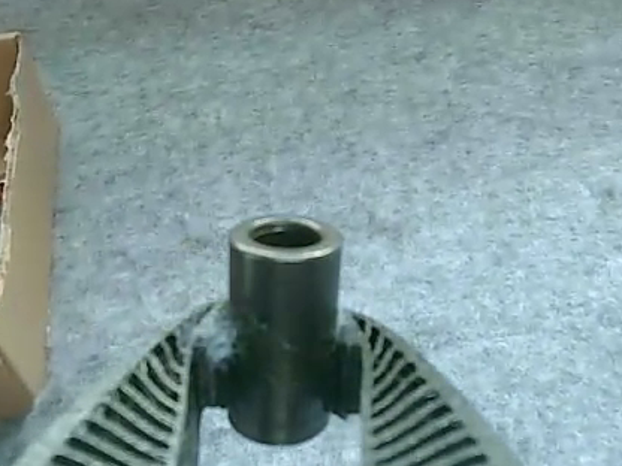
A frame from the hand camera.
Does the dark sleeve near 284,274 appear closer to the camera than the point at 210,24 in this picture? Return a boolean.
true
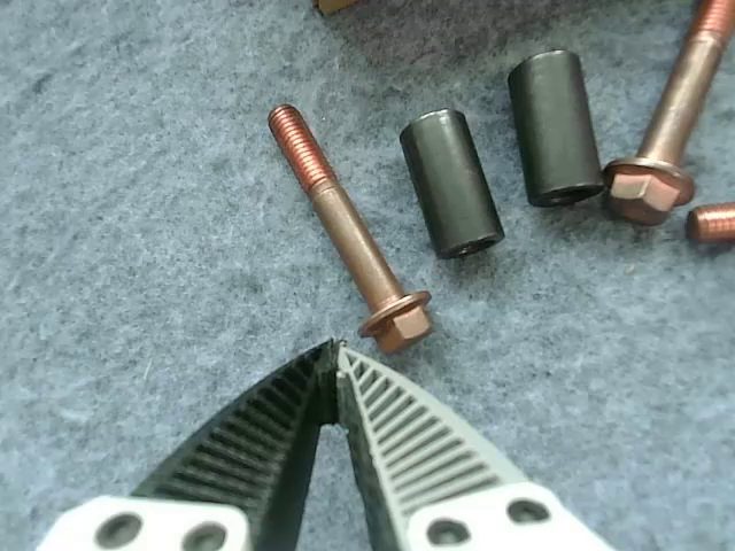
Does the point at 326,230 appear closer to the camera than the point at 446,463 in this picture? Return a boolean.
false
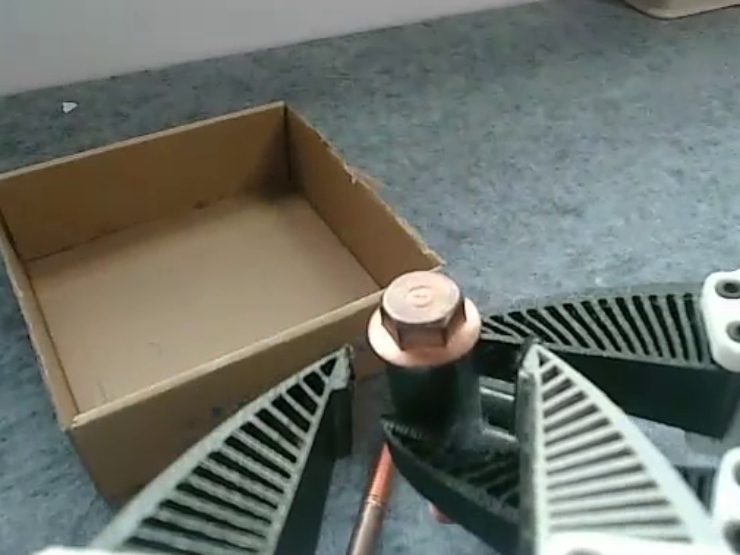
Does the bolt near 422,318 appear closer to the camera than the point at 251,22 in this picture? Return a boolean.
true
